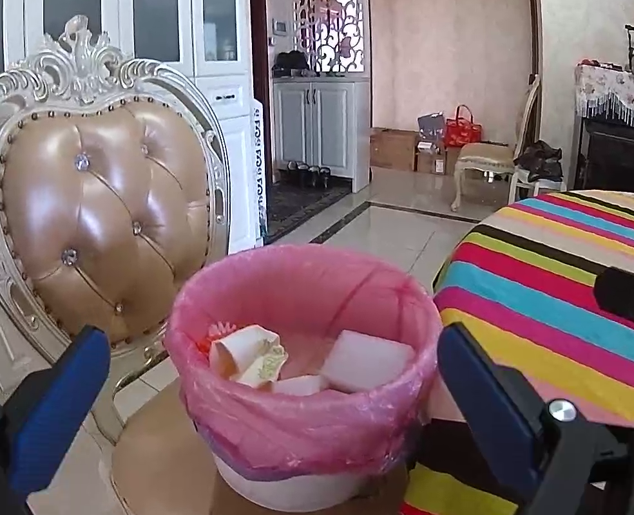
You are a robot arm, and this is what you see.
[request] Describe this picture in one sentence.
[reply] A gripper's two open jaws are on either side of a lined bin with some rubbish in it, which sits on an ornate padded chair beside a table with a striped cloth in a home.
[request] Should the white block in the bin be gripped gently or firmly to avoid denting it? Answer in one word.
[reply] Gently
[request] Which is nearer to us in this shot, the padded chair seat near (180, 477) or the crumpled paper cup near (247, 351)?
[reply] the crumpled paper cup
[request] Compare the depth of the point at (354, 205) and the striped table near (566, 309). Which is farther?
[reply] the point at (354, 205)
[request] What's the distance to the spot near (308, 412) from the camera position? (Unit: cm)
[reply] roughly 24.8 centimeters
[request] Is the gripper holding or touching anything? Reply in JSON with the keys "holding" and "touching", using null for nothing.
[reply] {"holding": null, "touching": null}
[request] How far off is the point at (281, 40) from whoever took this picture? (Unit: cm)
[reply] roughly 321.8 centimeters
